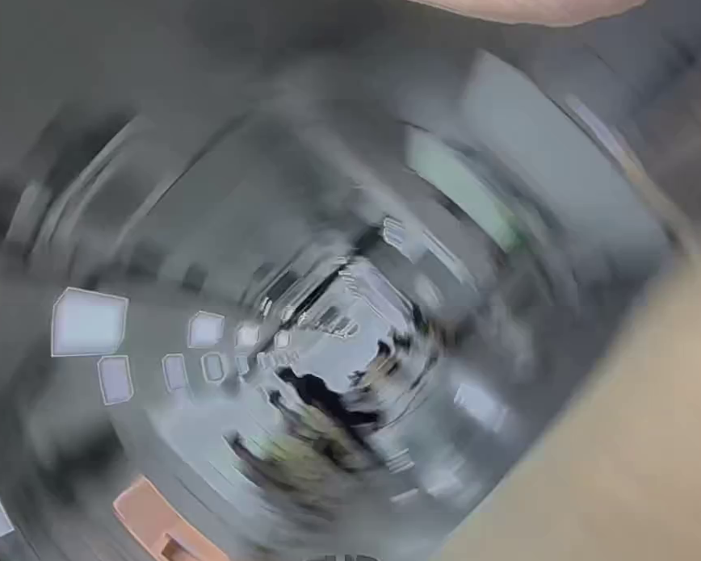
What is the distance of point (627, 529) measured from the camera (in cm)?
50.8

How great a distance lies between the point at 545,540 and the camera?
0.658 metres

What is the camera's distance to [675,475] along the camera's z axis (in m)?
0.502

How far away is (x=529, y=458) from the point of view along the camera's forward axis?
970mm

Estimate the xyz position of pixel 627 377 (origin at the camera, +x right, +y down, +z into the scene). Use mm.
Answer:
(582, 181, 837)

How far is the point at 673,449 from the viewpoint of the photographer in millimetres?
552

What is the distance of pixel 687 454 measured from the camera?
512 millimetres

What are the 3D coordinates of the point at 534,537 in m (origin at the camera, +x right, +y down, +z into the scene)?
(0.339, 0.450, 0.697)

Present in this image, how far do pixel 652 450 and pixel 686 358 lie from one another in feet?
0.685

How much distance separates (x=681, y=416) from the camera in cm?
58.8

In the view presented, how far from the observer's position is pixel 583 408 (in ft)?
3.023

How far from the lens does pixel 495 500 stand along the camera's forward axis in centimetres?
96.0

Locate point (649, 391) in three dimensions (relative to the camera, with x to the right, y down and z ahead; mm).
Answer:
(560, 185, 724)
